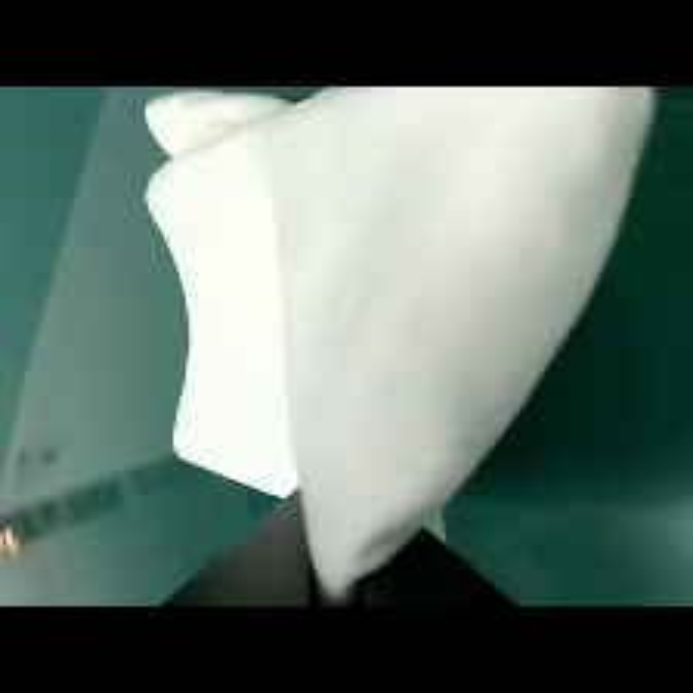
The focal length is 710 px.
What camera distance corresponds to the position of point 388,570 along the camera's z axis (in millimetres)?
118

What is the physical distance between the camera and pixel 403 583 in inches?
4.40

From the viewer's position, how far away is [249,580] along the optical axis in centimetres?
11.3

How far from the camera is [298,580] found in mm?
114

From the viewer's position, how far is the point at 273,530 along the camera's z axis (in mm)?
133
